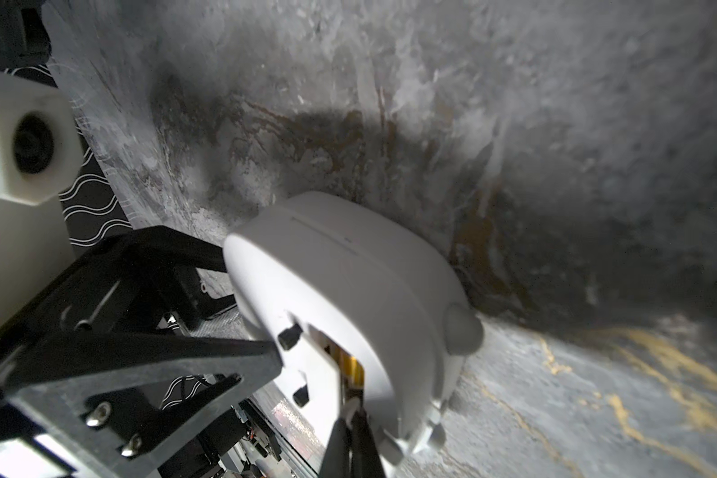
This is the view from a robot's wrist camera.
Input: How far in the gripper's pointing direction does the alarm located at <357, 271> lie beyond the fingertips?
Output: The alarm located at <357, 271>: 10 millimeters.
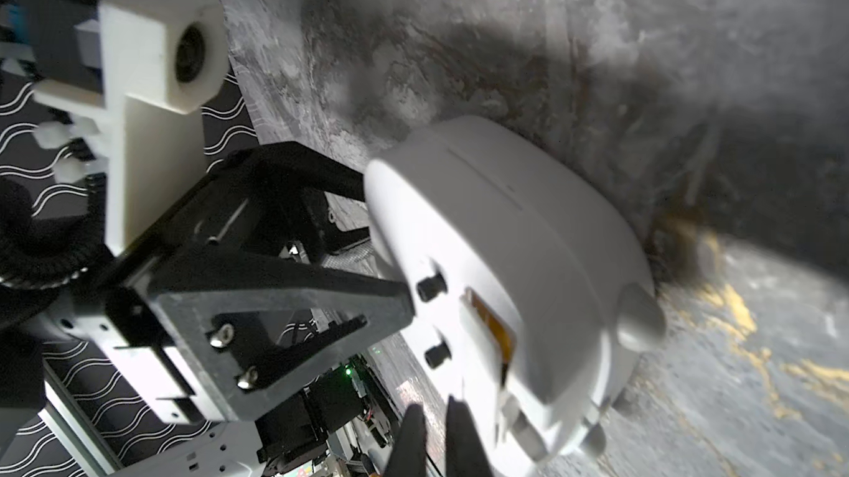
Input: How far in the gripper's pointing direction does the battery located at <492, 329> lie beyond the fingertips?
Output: The battery located at <492, 329>: 13 millimeters.
